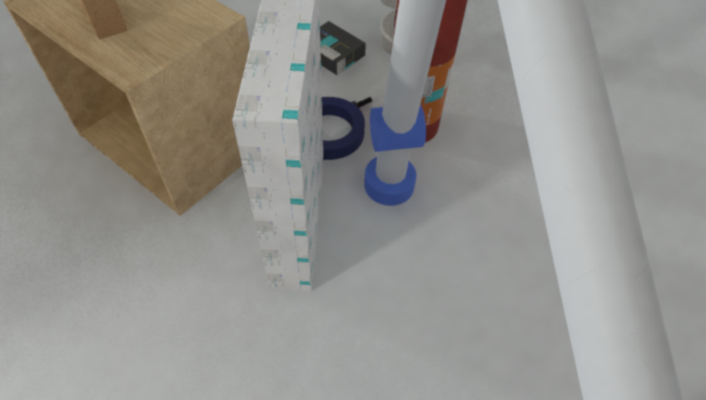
- Order the spot at pixel column 311, row 197 and the box @ column 284, row 137 by distance to the camera: which is closest? Use a full sentence.
- When the spot at pixel column 311, row 197 and the box @ column 284, row 137 are compared by distance to the camera, the closer is the box @ column 284, row 137.
- Check: the spot at pixel column 563, row 137 nearer than 20 centimeters to camera?
- No.
- What is the Euclidean distance between the spot at pixel column 122, row 387 and the box @ column 284, row 137? Measure in centimeters. Use a full sentence.
- The segment joining the spot at pixel column 122, row 387 and the box @ column 284, row 137 has a length of 37.1 centimeters.
- Can you estimate how far the spot at pixel column 528, row 174 is from the spot at pixel column 311, row 197? Measure in centimeters. Use a full sentence.
- The segment joining the spot at pixel column 311, row 197 and the spot at pixel column 528, row 174 has a length of 36.9 centimeters.
